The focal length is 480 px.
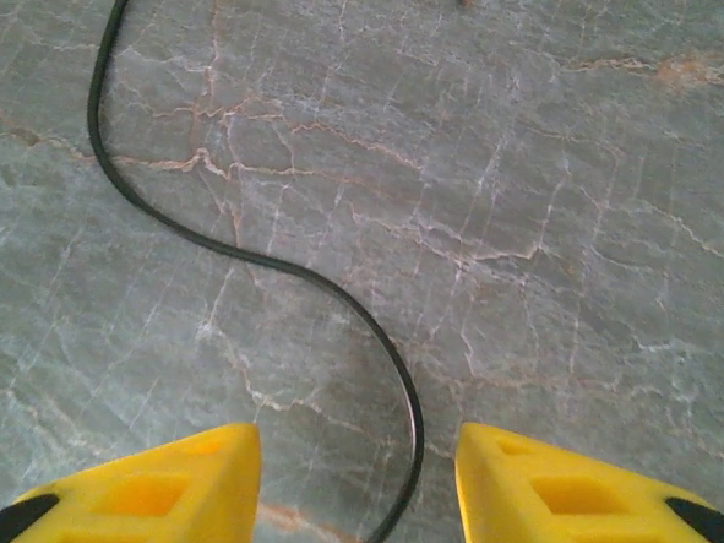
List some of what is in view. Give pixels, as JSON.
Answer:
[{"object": "black cable", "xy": [267, 260]}]

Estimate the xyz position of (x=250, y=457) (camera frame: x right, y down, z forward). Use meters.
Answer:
(-0.020, 0.033, 0.086)

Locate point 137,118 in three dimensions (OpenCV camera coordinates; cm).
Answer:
(-7.2, -4.9, 15.1)

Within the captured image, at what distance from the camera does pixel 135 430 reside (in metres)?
0.137

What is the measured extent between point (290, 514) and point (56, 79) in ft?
0.508

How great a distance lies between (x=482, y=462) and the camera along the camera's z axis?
7.7 cm

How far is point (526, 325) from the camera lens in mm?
137

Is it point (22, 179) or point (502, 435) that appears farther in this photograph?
point (22, 179)

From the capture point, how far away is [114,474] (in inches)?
2.75

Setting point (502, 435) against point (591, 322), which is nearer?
point (502, 435)

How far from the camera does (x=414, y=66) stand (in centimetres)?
15.0

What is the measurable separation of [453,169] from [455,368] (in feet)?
0.192

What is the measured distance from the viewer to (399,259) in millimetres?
141

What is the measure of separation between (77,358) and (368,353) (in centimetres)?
8.6

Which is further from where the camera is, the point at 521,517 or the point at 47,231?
the point at 47,231

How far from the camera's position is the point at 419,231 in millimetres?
142

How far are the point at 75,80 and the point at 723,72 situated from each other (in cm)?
20.5

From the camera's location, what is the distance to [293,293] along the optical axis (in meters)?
0.141
